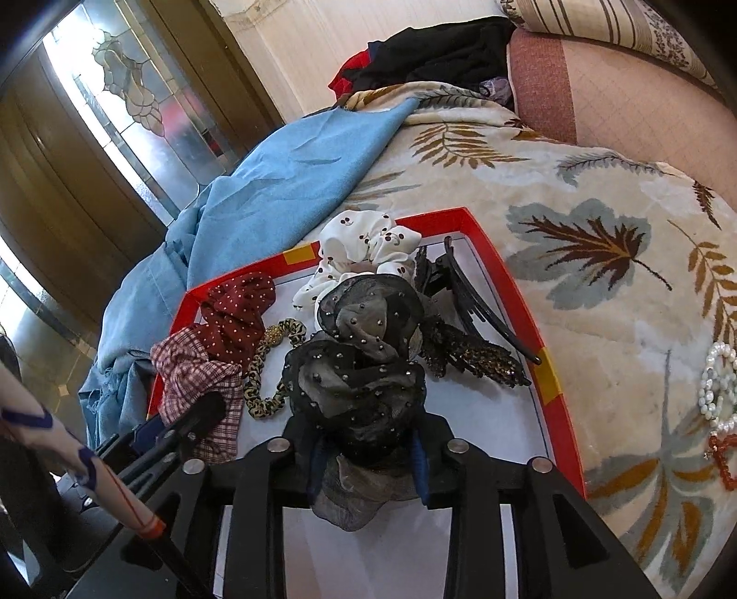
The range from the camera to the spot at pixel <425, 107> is 37.3 centimetres.
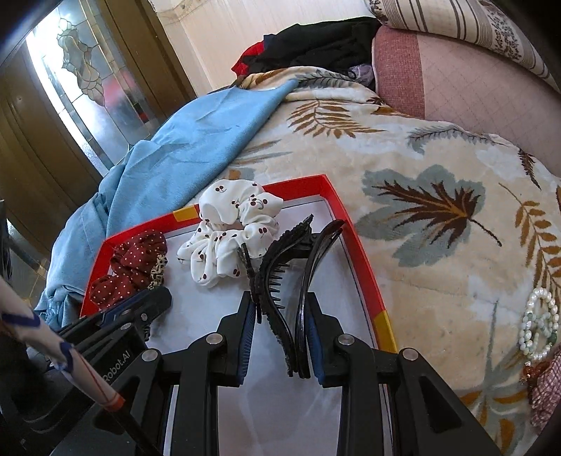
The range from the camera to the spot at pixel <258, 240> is 14.4 centimetres.
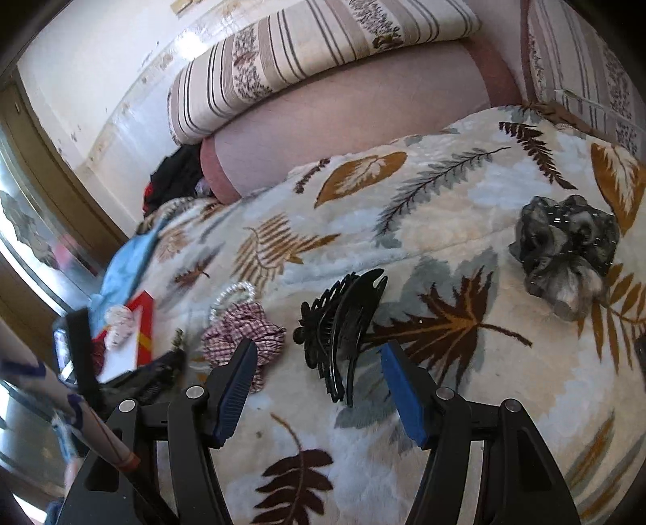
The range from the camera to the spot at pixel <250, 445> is 16.0 centimetres.
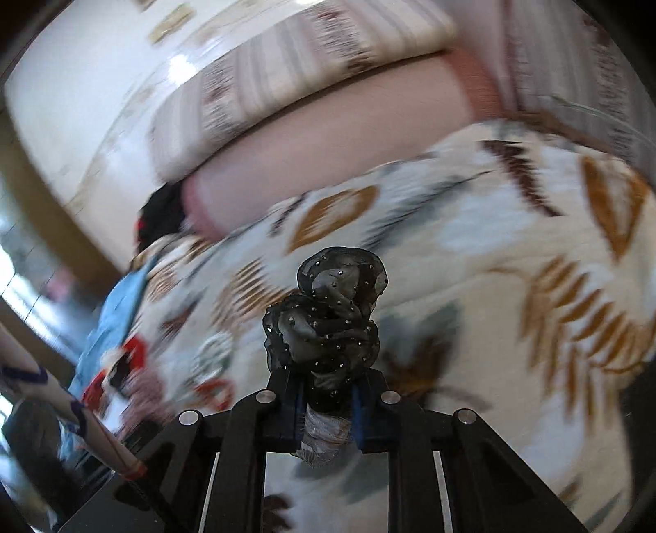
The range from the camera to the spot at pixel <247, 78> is 36.0 centimetres.
